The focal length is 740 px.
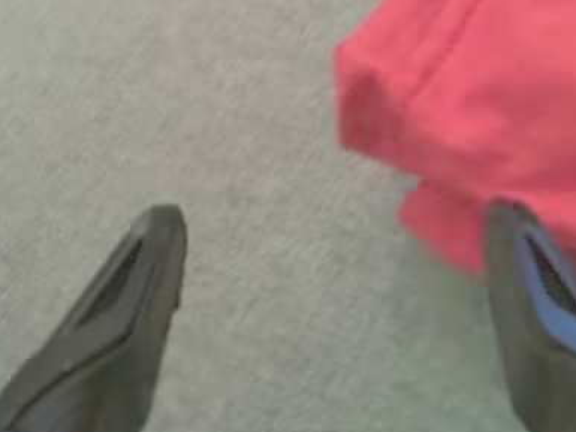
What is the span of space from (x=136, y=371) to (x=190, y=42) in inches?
6.43

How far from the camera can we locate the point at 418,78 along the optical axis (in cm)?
12.3

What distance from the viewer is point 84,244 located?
0.20 metres

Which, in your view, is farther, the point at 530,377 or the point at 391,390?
the point at 391,390

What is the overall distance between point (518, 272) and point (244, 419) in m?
0.08

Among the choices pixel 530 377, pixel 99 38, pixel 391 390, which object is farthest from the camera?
pixel 99 38

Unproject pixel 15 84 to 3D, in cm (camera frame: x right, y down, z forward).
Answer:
(-9.7, -4.7, 26.5)

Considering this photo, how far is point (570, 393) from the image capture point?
77 mm

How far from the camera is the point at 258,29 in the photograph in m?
0.22

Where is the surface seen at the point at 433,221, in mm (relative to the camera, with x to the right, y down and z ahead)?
(26, 1, 131)

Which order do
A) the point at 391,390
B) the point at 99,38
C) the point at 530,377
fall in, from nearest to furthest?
the point at 530,377, the point at 391,390, the point at 99,38

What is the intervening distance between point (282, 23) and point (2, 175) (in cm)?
10.1

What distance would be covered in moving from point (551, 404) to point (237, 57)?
15.7cm

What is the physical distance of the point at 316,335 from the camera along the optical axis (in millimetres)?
155

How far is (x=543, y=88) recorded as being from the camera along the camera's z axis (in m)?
0.11

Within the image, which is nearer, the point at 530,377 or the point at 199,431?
the point at 530,377

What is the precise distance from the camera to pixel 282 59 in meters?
0.21

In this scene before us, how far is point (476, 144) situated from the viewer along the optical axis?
115 mm

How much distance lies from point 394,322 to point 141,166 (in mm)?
93

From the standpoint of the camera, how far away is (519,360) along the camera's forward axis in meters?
0.09

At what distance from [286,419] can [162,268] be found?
0.210 feet

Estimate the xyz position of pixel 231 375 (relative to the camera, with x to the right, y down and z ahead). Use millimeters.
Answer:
(-12, 34, 159)
